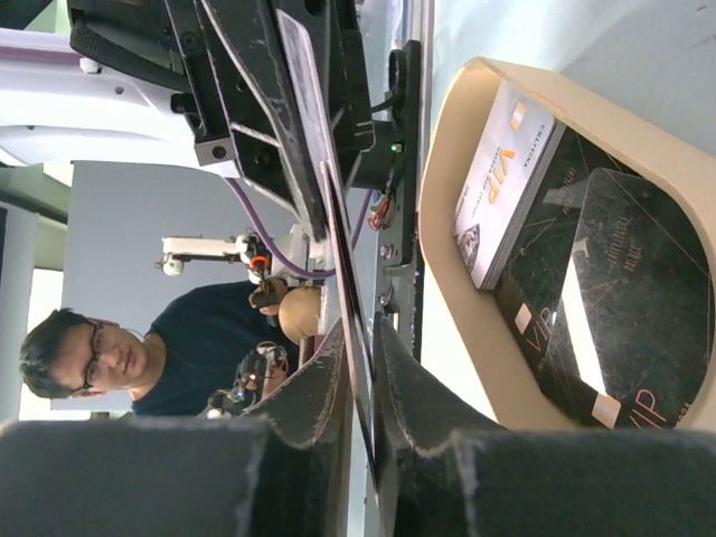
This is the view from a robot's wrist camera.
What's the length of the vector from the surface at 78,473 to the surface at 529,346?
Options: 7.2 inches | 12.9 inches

7.2 inches

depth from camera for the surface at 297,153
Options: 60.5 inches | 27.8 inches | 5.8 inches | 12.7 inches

5.8 inches

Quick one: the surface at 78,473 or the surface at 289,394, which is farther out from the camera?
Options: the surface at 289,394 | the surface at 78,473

the surface at 289,394

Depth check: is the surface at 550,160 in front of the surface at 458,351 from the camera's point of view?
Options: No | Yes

Yes

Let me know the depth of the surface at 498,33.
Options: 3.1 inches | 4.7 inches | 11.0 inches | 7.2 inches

11.0 inches

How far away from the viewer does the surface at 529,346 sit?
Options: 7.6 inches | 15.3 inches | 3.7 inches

7.6 inches

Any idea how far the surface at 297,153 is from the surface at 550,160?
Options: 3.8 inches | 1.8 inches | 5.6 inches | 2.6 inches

3.8 inches

